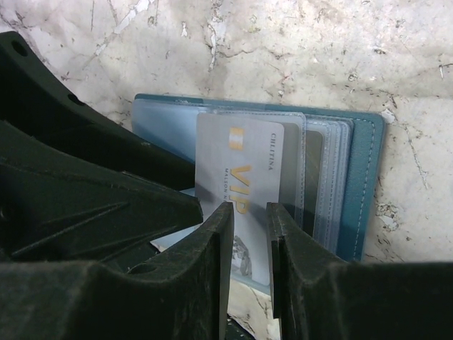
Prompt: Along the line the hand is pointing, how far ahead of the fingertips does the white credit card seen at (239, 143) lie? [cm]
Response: 3.0cm

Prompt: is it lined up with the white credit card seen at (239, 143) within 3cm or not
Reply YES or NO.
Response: YES

